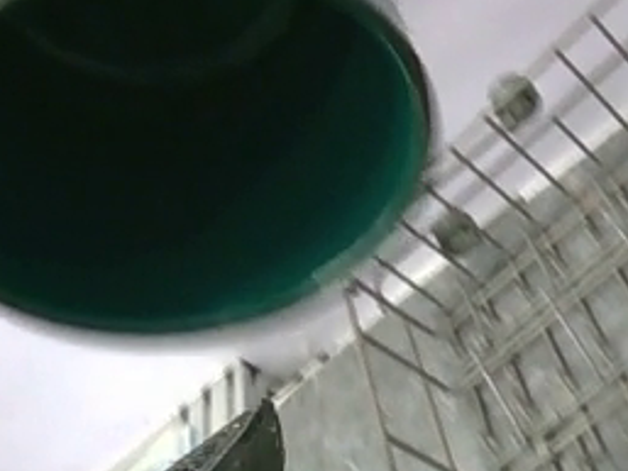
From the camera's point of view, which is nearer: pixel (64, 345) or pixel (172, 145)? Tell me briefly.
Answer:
Between pixel (64, 345) and pixel (172, 145), the one more in the foreground is pixel (172, 145).
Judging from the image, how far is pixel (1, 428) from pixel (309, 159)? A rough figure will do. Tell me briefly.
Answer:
Measured point to point, pixel (1, 428) and pixel (309, 159) are 73 centimeters apart.
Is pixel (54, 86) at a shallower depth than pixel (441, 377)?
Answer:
Yep.
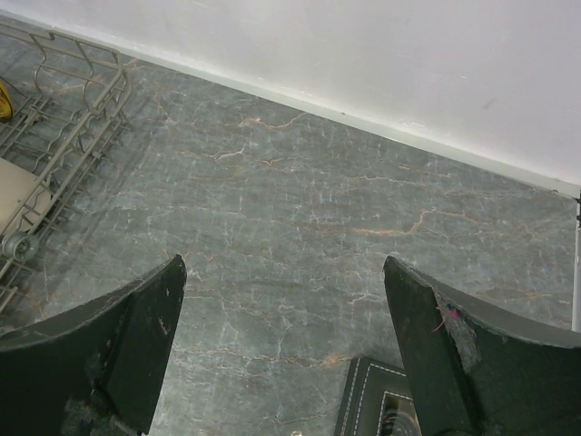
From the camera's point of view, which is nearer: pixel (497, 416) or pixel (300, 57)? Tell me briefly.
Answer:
Between pixel (497, 416) and pixel (300, 57), the one more in the foreground is pixel (497, 416).
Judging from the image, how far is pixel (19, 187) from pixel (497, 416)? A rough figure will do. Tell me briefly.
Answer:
Measured point to point, pixel (19, 187) and pixel (497, 416) are 51 centimeters apart.
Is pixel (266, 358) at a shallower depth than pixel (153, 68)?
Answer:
Yep.
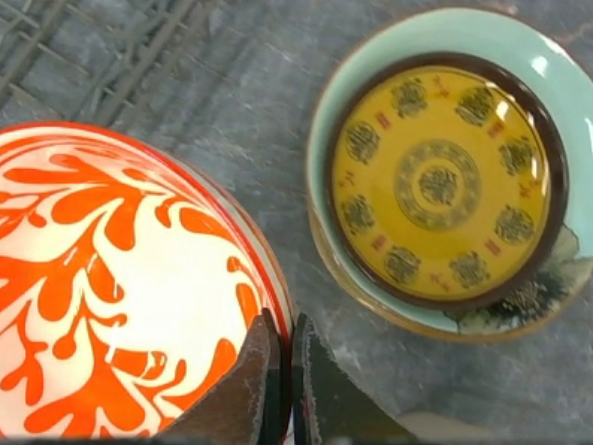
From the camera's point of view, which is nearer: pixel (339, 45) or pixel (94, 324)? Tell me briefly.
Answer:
Between pixel (339, 45) and pixel (94, 324), the one more in the foreground is pixel (94, 324).
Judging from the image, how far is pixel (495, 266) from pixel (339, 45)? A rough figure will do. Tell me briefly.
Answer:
Measured point to point, pixel (495, 266) and pixel (339, 45) are 17 centimeters apart.
